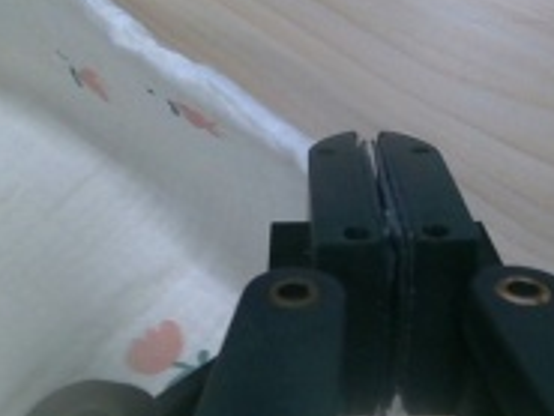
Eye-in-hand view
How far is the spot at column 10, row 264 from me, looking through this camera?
Looks like 22.0 cm.
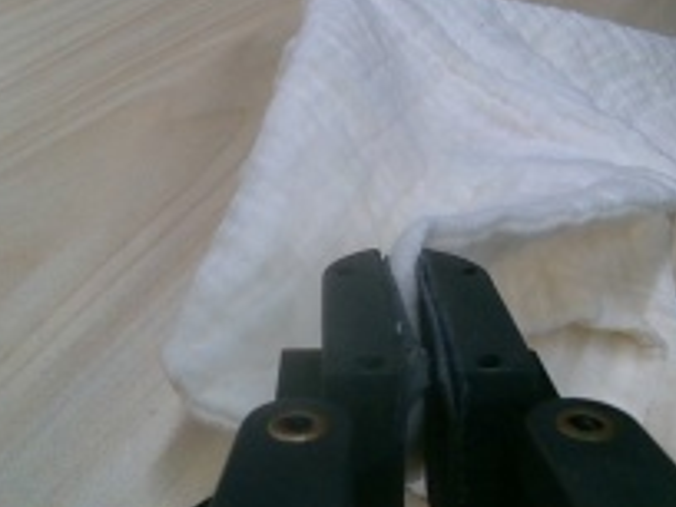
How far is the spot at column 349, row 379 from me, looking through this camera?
Looks like 7.7 cm.
